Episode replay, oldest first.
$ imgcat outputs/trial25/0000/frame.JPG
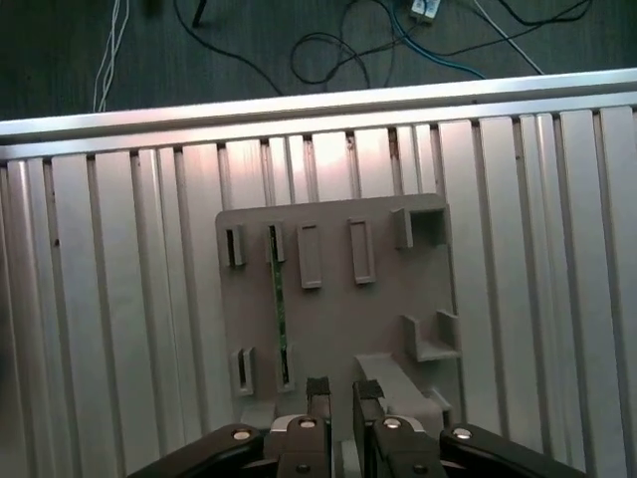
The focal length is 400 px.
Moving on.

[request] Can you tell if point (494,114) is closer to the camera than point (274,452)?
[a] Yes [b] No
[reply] b
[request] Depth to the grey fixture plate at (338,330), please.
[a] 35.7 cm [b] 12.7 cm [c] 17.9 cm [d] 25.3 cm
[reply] a
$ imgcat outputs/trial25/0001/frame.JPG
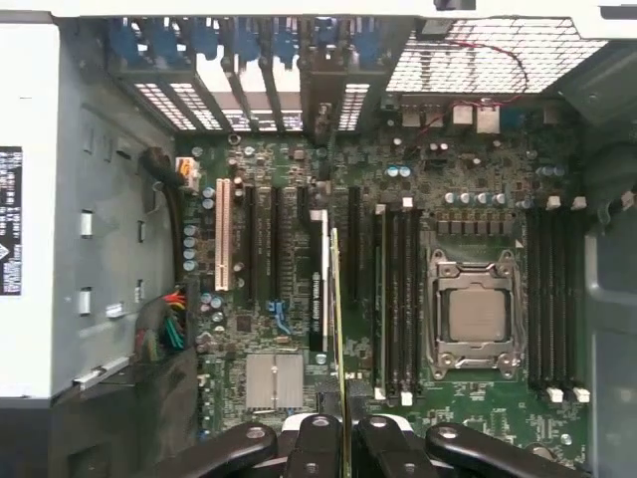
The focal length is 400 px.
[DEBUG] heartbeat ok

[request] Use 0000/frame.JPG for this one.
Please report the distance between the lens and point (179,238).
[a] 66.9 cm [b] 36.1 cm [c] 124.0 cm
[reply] b
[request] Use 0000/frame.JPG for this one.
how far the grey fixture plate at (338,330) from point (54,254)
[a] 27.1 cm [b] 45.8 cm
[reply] a
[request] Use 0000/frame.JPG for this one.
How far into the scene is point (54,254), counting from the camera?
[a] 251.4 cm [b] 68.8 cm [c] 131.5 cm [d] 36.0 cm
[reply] d
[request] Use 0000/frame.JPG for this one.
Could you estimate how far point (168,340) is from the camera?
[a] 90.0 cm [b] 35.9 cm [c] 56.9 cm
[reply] b
